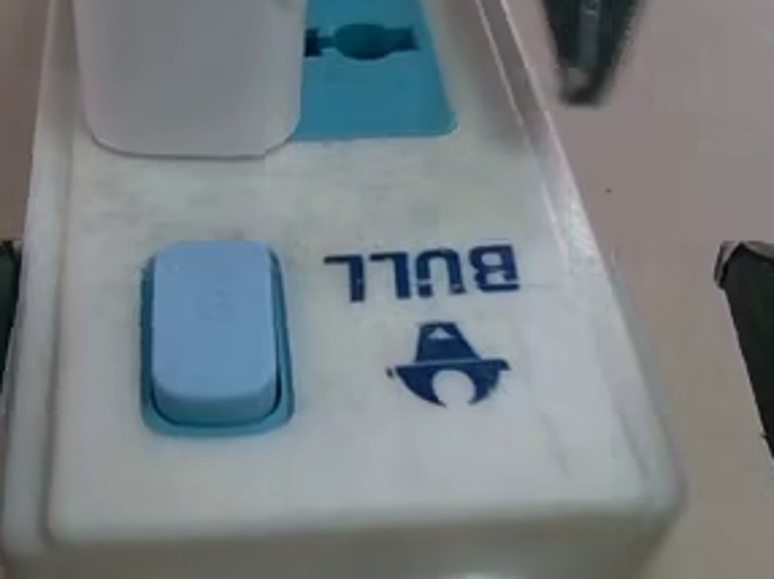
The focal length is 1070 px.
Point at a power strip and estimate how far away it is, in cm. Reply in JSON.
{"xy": [466, 461], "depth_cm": 9.1}
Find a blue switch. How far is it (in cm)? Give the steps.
Location: (215, 293)
Edges: (144, 338), (285, 338)
Size in the image = 285 - 144 = 141 px
Actual size ~ 1.3 cm
Distance = focal length * actual size / size in the image = 1070 * 1.3 / 141 = 9.9 cm
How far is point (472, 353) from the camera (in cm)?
9.8
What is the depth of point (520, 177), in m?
0.113
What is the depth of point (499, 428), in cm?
9.3
